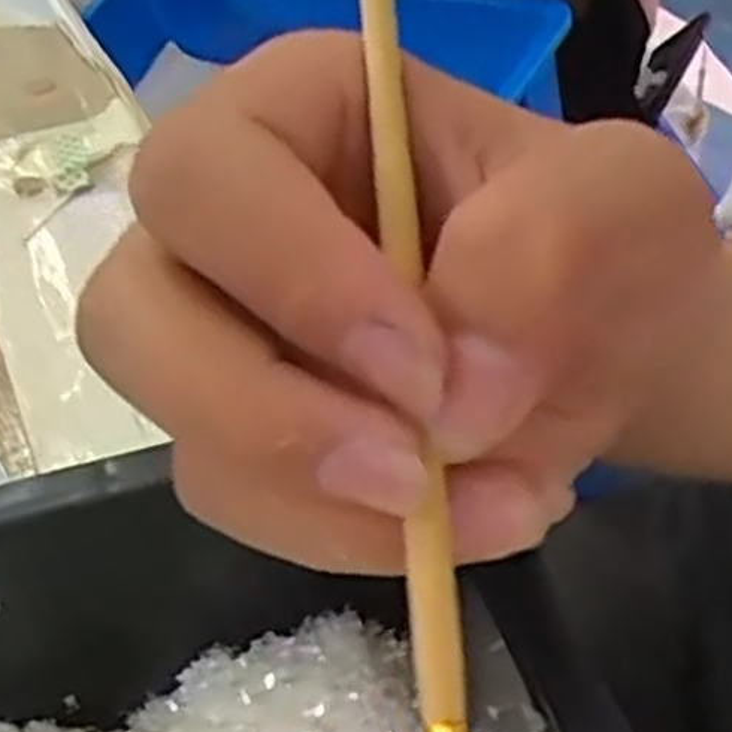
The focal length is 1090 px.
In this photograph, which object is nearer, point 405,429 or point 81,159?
point 405,429

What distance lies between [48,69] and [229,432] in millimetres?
454

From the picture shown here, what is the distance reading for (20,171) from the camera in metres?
0.482

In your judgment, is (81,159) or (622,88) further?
(622,88)

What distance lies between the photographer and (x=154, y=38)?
3.098 feet

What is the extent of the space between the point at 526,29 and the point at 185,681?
21.70 inches

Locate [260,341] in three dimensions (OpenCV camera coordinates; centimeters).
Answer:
(-1.4, -0.3, 14.6)

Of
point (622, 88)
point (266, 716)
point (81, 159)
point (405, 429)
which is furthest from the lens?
point (622, 88)

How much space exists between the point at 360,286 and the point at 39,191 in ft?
1.190

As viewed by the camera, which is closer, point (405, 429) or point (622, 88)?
point (405, 429)

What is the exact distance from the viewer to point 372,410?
0.466 ft

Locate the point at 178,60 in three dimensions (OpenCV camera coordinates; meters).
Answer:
(-0.167, -0.271, 0.984)

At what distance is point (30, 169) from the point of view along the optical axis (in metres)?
0.482

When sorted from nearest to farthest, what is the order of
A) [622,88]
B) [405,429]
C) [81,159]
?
[405,429] < [81,159] < [622,88]

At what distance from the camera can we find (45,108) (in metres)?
0.535

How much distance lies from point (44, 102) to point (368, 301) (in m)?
0.443

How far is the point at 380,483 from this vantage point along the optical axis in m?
0.144

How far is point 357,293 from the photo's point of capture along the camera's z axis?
0.459ft

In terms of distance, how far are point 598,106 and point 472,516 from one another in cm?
72.1

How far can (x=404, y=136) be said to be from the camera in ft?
0.542

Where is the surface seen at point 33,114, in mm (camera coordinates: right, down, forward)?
(-162, -122, 536)

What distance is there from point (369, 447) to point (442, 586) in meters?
0.022

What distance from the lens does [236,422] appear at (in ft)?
0.472
